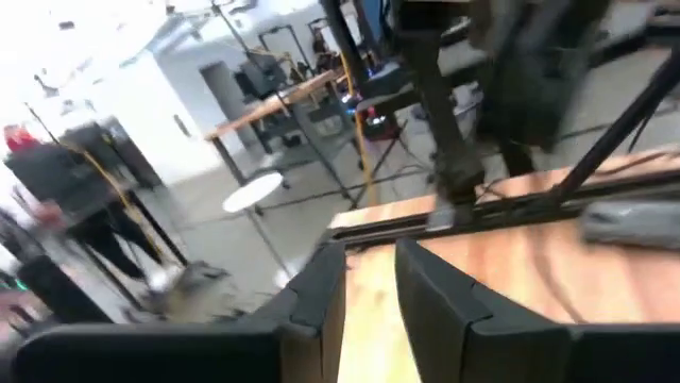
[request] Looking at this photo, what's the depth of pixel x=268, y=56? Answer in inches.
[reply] 158.8 in.
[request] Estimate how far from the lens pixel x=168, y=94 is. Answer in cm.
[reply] 499.3 cm.
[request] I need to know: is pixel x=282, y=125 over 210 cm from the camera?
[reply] Yes.
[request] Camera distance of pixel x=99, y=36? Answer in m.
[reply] 4.244 m.
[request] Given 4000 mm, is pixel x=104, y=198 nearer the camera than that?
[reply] Yes.
